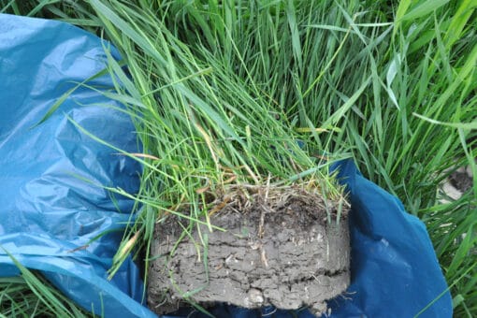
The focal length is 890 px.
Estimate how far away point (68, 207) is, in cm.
95.1
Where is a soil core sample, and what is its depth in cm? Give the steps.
Position in the image: (254, 253)
Edge pixels: (150, 270), (348, 238)
Apparent span = √((348 − 150)² + (270 − 238)²) = 201 px
Actual span ≈ 20.0 cm
Distance = focal length × actual span / apparent span = 890 × 20.0 / 201 = 88.6 cm
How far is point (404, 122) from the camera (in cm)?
95.1
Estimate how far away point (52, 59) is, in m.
1.00
